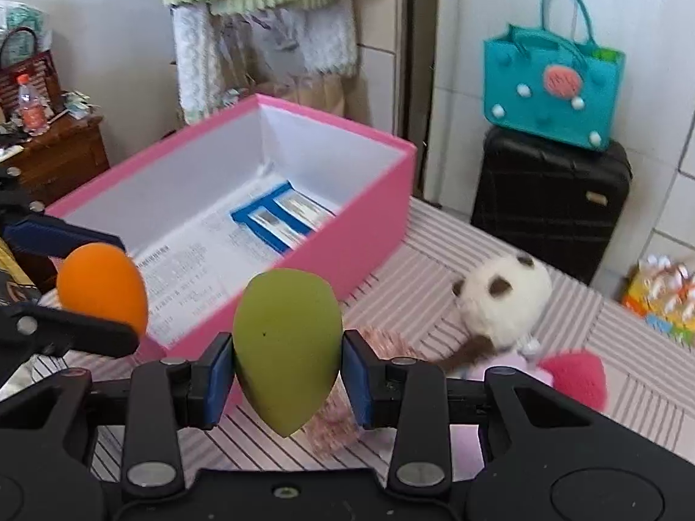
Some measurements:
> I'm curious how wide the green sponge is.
~3.4 cm.
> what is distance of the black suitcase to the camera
~83.0 cm.
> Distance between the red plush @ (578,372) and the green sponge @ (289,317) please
~26.1 cm.
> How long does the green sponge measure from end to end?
~5.6 cm.
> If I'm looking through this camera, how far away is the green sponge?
~13.9 cm.
